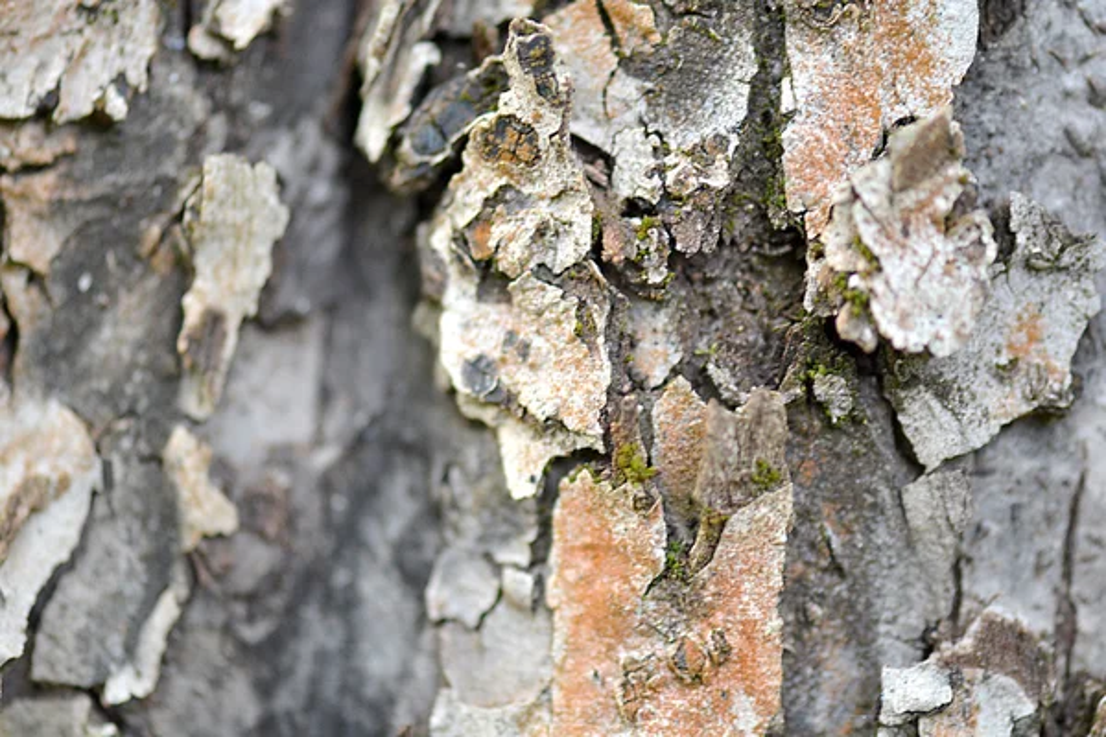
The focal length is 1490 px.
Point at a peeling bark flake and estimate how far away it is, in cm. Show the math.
Location: (225, 269)
Edge pixels: (196, 417), (246, 163)
Size in pixels = √((246 − 196)² + (417 − 163)²) = 259 px
True size ≈ 4.6 cm
Depth = focal length × true size ÷ size in pixels = 1490 × 4.6 ÷ 259 = 26.5 cm
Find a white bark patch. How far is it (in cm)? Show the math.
Location: (515, 306)
Edge pixels: (518, 23), (529, 494)
Size in pixels = √((529 − 518)² + (494 − 23)²) = 471 px
True size ≈ 7.7 cm
Depth = focal length × true size ÷ size in pixels = 1490 × 7.7 ÷ 471 = 24.4 cm
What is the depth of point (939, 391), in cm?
24.0
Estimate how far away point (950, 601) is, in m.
0.246
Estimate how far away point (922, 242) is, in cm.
22.1
